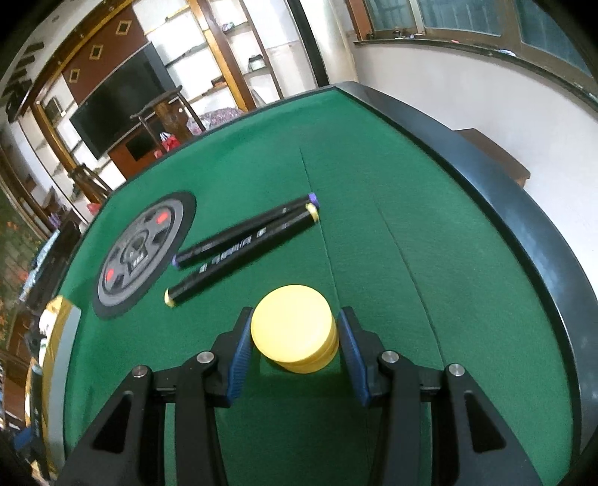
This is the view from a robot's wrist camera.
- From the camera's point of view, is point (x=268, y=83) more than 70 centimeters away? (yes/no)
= yes
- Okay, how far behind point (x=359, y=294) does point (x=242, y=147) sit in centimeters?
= 22.9
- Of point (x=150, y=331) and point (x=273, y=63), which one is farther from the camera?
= point (x=273, y=63)
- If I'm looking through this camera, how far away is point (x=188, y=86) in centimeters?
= 154.4
